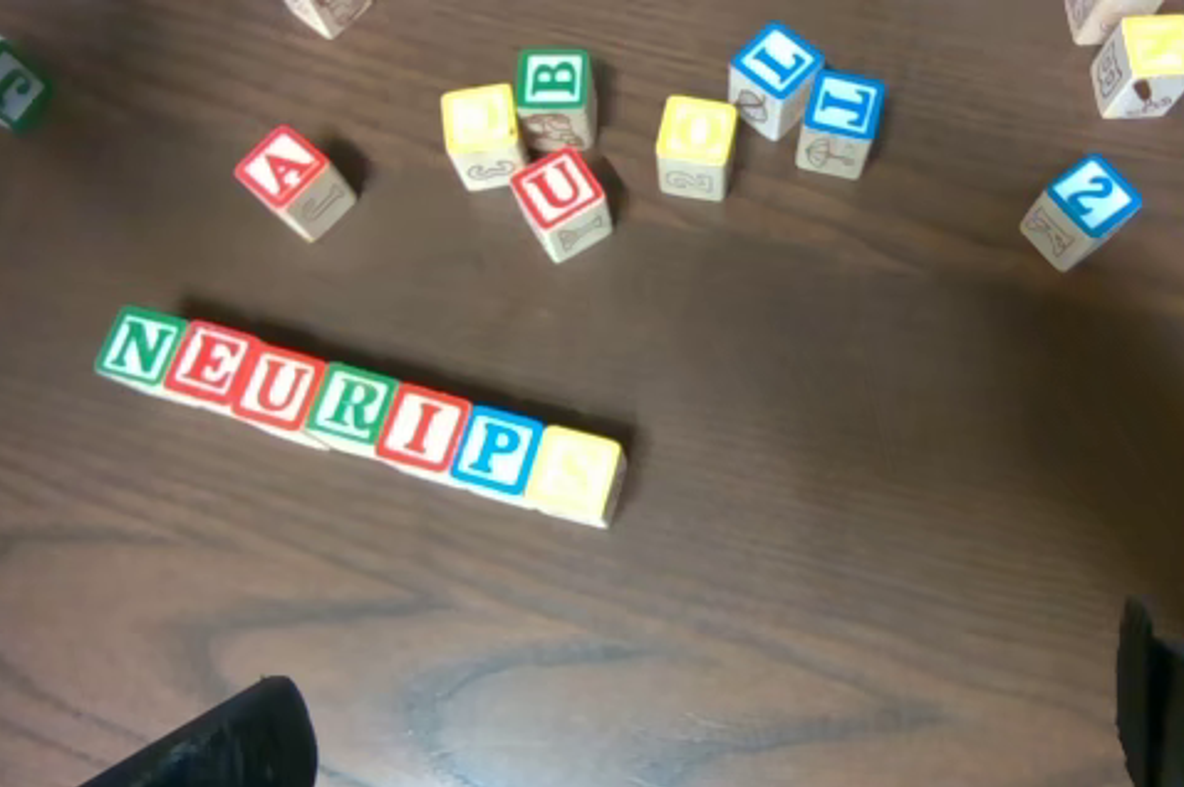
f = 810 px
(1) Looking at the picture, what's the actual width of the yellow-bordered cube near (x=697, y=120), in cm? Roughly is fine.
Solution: I'd say 3 cm.
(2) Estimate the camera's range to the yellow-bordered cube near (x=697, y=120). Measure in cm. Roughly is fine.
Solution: Approximately 33 cm.
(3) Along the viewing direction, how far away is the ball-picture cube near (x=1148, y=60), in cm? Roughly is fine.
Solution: Roughly 34 cm.
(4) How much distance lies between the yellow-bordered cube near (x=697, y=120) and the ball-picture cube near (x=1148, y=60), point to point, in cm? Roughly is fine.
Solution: Just about 20 cm.
